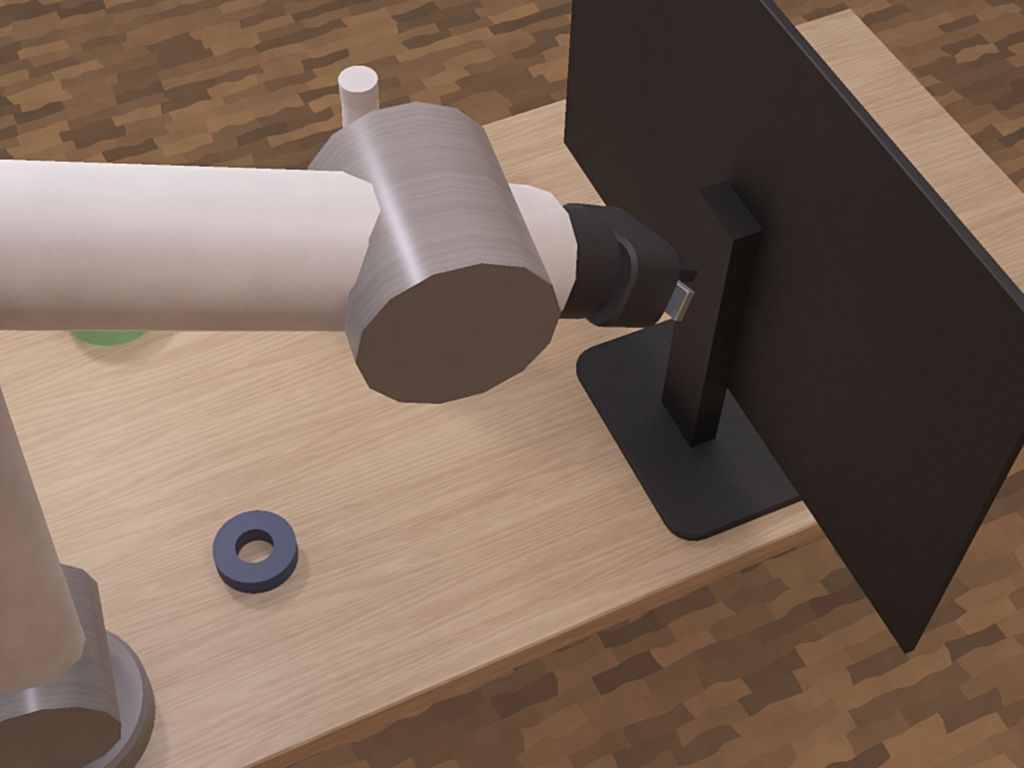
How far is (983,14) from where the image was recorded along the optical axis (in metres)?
2.739

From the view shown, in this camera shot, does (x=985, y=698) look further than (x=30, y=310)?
Yes

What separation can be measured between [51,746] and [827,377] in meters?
0.609

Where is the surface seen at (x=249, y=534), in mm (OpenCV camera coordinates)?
(-219, 125, 1209)

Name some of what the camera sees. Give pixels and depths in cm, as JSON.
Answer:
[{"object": "monitor", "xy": [793, 300], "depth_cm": 105.5}]

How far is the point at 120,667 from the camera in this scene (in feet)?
3.645

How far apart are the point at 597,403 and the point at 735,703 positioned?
756 mm

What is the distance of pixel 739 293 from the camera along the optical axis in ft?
3.648

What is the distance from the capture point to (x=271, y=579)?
46.42 inches

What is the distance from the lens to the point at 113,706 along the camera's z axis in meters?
1.020

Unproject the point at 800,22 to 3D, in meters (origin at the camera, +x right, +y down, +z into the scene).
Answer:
(0.540, -0.677, 2.717)

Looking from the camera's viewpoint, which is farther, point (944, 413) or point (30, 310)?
point (944, 413)

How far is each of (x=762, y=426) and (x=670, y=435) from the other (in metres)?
0.118

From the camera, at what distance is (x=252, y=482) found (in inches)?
49.36

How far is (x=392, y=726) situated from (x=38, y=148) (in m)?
1.234

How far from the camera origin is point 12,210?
2.206ft

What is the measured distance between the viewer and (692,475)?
125.3 centimetres

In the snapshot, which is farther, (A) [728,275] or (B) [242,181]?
(A) [728,275]
